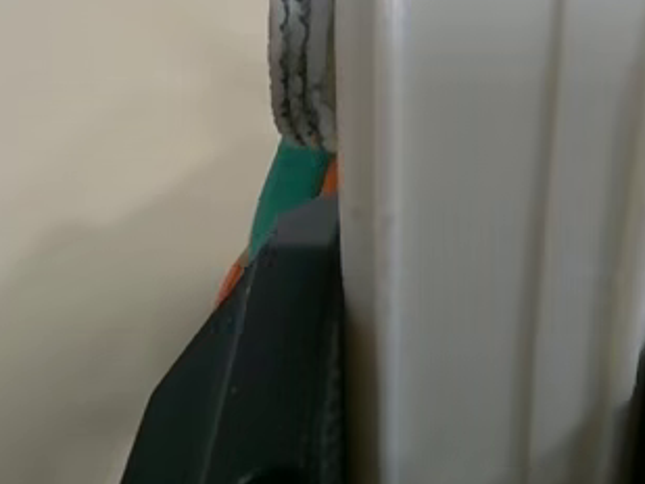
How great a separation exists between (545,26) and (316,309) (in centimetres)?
2.9

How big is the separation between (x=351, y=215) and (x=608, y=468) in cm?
3.0

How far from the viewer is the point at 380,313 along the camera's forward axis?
0.216 feet

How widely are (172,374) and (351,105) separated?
25 millimetres

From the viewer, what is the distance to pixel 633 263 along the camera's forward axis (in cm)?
6.2

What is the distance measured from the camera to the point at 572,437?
0.067m

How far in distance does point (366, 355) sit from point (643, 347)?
2.2cm

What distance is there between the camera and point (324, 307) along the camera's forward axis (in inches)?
2.69

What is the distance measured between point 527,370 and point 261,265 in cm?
2.4

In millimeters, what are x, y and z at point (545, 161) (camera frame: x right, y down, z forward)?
(17, -6, 61)

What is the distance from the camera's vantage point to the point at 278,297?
7.0 cm

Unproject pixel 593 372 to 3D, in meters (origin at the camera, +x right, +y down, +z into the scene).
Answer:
(0.022, 0.010, 0.065)

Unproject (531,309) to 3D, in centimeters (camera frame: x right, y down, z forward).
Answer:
(1.6, 0.5, 6.4)

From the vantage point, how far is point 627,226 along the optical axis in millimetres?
61

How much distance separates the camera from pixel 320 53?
2.81 inches

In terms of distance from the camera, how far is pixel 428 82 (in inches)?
2.41

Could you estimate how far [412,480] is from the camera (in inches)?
2.77

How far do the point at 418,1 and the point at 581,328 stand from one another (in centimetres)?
2.8
